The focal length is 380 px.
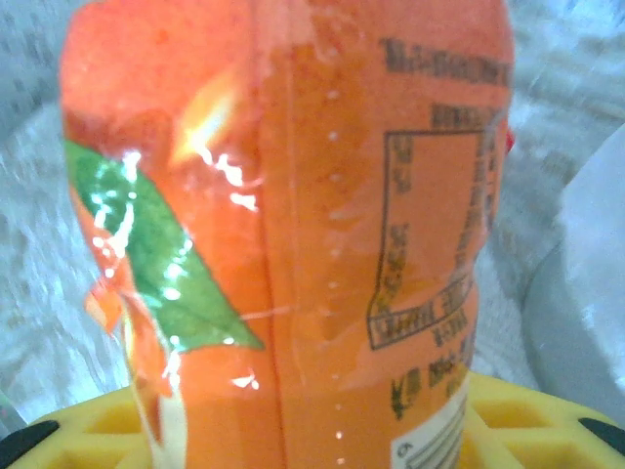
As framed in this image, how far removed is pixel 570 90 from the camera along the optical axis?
0.41 meters

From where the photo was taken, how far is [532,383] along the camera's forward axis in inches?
12.11

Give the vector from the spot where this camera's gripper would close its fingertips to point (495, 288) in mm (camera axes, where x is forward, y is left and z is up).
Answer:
(248, -163, -13)

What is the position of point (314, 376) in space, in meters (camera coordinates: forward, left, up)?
(0.054, 0.000, -0.020)

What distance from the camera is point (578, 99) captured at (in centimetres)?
40.4

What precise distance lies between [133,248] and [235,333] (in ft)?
0.06

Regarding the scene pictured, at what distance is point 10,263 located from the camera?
1.477 feet

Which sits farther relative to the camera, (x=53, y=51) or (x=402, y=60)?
(x=53, y=51)

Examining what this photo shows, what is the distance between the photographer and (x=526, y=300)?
32.9 cm

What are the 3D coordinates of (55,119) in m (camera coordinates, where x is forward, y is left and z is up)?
(0.538, 0.369, 0.164)

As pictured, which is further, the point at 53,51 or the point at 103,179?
the point at 53,51

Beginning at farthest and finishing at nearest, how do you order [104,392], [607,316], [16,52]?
[16,52] → [104,392] → [607,316]

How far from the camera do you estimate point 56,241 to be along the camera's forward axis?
451mm

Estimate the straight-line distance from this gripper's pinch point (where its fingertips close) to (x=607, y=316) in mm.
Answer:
145

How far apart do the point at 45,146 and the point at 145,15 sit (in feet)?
1.94

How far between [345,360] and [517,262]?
0.34 meters

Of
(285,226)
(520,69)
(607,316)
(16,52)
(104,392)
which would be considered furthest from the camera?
(16,52)

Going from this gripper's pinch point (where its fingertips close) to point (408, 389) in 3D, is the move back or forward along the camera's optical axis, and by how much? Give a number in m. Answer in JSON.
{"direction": "back", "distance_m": 0.036}

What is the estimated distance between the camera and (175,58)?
5.0cm

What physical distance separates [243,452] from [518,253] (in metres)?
0.36

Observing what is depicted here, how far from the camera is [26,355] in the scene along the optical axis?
0.40 meters

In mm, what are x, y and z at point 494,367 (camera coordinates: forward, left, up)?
(317, -151, -111)

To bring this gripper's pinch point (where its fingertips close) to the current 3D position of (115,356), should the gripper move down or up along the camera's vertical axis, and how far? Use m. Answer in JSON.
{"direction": "down", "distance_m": 0.086}

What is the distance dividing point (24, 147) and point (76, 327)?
0.30m

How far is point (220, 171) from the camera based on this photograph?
0.166 ft

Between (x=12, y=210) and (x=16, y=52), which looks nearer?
(x=12, y=210)
